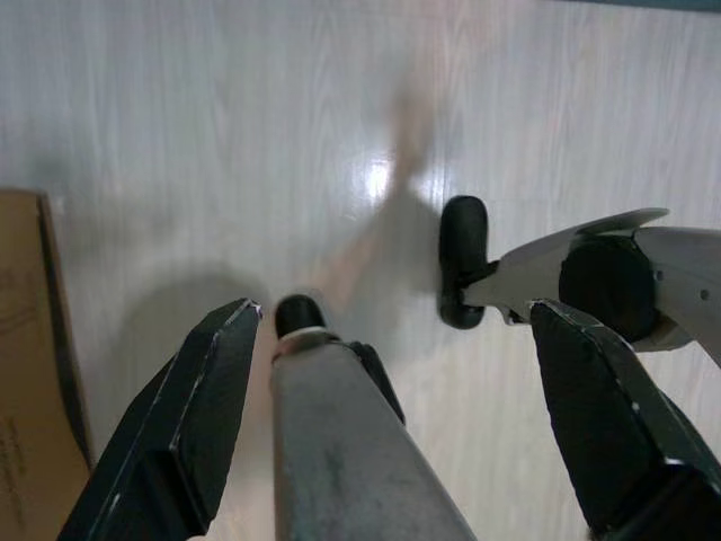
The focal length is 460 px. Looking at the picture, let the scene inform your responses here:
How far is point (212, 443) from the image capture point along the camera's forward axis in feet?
0.263

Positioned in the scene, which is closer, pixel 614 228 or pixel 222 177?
pixel 614 228

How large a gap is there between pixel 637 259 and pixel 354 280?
36.3 cm

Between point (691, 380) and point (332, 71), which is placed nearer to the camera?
point (332, 71)

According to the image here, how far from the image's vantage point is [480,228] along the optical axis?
0.577 m

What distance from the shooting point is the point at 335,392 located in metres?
0.230

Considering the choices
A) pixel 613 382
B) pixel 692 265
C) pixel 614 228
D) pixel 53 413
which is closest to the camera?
pixel 613 382

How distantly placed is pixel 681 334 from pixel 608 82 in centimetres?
48.2

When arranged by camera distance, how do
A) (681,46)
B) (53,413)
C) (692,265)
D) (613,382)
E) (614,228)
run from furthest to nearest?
1. (681,46)
2. (53,413)
3. (614,228)
4. (692,265)
5. (613,382)

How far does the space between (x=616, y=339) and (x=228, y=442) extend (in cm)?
7.7

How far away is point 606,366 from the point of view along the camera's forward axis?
80 millimetres

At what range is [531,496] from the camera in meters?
0.700

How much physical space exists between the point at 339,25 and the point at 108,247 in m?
0.390

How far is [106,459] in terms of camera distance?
0.067m

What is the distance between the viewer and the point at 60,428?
0.521 meters

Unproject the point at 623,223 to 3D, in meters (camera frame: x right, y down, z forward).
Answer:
(0.195, -0.035, 0.344)

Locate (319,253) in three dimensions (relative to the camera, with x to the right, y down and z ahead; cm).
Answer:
(-5.8, -2.1, 59.2)

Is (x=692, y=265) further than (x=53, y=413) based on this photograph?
No

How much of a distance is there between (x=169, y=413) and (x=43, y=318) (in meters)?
0.547

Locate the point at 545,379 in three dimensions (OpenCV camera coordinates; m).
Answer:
(0.041, 0.025, 0.103)

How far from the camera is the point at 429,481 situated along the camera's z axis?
0.533 feet

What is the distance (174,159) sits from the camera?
55.2 centimetres

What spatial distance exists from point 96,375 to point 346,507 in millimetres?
533
